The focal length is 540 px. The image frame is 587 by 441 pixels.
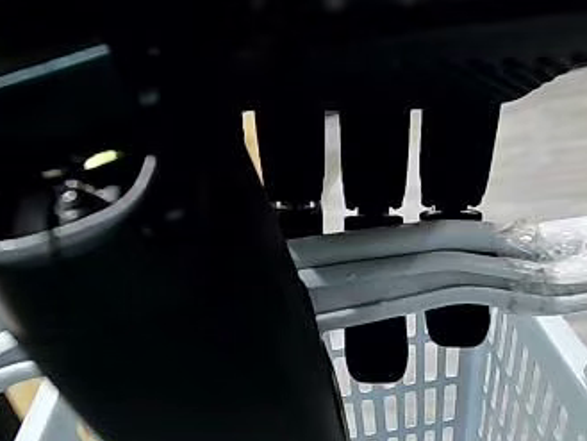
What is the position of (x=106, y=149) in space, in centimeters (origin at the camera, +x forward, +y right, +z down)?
(5.9, -2.0, -0.7)

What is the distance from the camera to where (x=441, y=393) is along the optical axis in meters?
0.357

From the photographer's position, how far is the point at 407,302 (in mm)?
94

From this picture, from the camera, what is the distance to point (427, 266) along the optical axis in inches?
3.71

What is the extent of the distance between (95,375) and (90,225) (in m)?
0.020

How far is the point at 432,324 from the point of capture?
11.5 centimetres

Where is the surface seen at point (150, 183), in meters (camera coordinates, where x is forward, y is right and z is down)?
(0.057, -0.015, -0.004)

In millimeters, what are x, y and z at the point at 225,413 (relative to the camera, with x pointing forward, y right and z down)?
(70, -9, 26)

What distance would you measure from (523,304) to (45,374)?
0.078 meters

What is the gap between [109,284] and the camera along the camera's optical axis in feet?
0.194

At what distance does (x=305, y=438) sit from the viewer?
7.7cm

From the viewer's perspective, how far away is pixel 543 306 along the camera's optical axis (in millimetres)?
94

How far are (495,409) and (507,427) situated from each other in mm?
17

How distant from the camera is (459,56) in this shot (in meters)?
0.062

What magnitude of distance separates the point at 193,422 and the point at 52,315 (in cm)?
2.3

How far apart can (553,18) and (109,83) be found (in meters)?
0.046

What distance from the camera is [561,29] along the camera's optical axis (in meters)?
0.058
